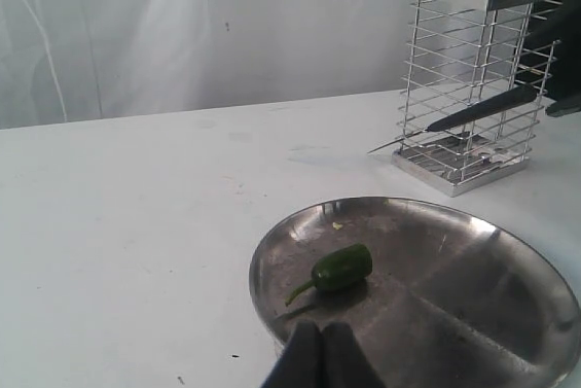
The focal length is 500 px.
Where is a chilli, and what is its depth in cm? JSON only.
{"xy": [341, 267], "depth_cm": 39.3}
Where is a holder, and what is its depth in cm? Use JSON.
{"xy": [461, 154], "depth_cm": 61.4}
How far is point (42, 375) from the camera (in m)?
0.312
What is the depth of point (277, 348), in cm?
34.3
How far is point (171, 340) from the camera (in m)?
0.344
